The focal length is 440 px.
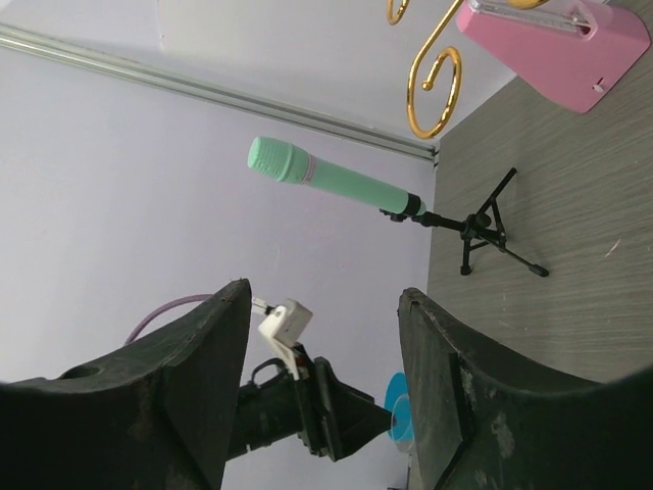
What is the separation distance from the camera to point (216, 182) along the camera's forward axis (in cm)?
88.7

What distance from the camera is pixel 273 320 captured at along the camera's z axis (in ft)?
1.453

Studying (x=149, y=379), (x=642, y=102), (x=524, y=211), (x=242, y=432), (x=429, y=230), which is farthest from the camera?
(x=429, y=230)

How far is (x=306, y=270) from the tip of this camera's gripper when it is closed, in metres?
0.757

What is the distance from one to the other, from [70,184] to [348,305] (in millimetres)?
577

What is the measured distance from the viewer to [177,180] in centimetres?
86.6

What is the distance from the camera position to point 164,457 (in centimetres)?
7.5

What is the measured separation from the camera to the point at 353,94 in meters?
0.866

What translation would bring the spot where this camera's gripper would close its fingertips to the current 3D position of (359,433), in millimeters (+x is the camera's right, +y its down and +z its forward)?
(36, 176, 301)

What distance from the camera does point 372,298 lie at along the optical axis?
36.71 inches

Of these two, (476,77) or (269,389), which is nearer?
(269,389)

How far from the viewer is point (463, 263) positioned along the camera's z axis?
726 mm

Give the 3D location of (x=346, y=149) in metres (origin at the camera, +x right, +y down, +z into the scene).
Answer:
(0.044, -0.212, 0.983)

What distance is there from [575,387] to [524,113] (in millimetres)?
710

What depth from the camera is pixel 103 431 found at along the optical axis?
5.5 cm

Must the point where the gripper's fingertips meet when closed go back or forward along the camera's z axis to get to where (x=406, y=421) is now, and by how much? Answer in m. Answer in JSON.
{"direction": "forward", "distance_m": 0.375}

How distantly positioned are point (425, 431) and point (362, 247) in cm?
84.4

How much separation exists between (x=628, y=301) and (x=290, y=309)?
1.137 ft

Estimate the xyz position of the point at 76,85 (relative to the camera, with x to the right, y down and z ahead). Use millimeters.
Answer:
(-483, -308, 847)

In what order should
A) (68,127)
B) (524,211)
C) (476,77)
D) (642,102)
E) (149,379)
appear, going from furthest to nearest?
(68,127)
(476,77)
(524,211)
(642,102)
(149,379)

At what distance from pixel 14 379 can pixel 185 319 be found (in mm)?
807

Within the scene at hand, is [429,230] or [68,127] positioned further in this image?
[429,230]

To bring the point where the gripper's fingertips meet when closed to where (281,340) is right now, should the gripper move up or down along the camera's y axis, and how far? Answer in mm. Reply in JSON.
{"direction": "down", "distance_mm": 78}

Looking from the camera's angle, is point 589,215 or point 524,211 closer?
point 589,215

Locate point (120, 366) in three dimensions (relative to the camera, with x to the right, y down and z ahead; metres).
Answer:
(-0.037, 0.022, 0.080)

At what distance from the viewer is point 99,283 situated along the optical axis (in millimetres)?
791

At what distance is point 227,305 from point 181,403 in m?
0.042
